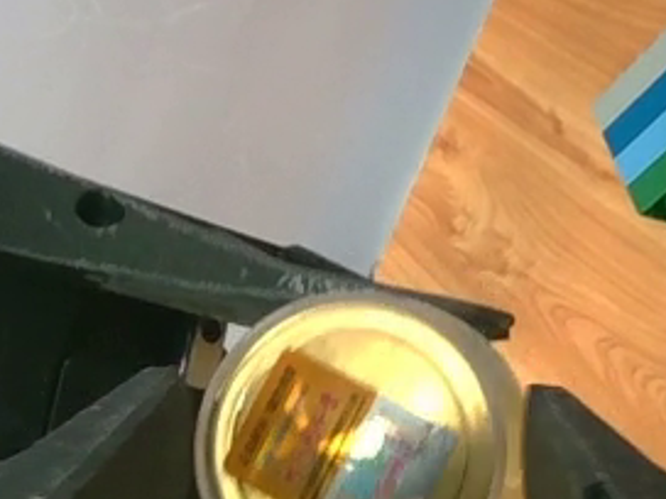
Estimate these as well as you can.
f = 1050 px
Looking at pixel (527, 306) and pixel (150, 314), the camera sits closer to pixel (150, 314).
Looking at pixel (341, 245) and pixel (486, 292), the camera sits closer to pixel (486, 292).
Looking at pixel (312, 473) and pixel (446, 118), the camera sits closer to pixel (312, 473).
